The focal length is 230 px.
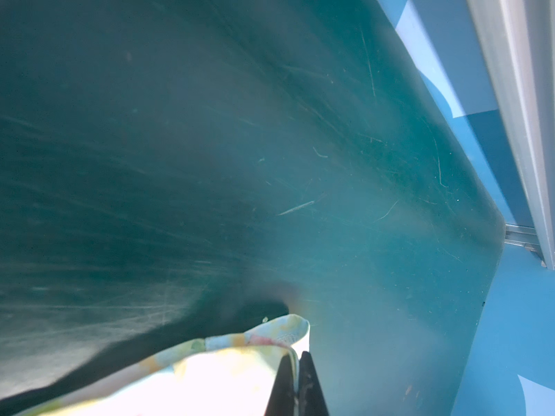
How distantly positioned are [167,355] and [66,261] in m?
0.053

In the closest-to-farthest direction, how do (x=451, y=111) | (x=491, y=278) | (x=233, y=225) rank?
(x=233, y=225) → (x=451, y=111) → (x=491, y=278)

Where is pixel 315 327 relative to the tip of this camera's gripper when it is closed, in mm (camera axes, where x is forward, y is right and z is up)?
(65, 19, -25)

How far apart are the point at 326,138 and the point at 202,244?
0.291ft

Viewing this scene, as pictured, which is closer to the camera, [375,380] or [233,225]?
[233,225]

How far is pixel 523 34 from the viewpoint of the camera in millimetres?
90

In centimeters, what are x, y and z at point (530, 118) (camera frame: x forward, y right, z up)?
(12.0, 14.1, 4.7)

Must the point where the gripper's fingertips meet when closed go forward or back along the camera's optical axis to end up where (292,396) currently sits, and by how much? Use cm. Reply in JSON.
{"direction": "back", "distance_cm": 2.6}

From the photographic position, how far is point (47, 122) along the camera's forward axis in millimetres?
78

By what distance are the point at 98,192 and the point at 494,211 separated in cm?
50.1

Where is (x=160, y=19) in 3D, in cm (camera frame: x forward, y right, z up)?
(8.9, -4.1, 6.3)

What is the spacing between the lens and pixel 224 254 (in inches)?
4.51

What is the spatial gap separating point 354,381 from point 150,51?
0.253m

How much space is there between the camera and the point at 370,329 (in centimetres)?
19.9

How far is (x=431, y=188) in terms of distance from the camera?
0.722ft

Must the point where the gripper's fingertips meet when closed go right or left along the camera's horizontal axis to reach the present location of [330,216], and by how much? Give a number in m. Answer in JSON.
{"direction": "right", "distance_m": 0.027}

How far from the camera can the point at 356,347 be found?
0.191 m

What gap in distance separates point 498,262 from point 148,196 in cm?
61.7

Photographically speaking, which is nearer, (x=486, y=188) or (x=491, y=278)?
(x=486, y=188)

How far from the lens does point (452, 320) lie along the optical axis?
12.77 inches

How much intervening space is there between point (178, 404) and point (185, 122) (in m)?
0.117

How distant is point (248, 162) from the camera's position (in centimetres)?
11.4

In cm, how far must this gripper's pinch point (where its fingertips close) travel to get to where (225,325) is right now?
4.3

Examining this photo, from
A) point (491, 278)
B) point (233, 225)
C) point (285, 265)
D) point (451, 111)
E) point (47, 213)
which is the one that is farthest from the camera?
point (491, 278)

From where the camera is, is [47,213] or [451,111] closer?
[47,213]

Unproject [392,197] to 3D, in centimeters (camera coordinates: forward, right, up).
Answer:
(18.5, 9.5, 0.7)

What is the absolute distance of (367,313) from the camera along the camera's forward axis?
0.191m
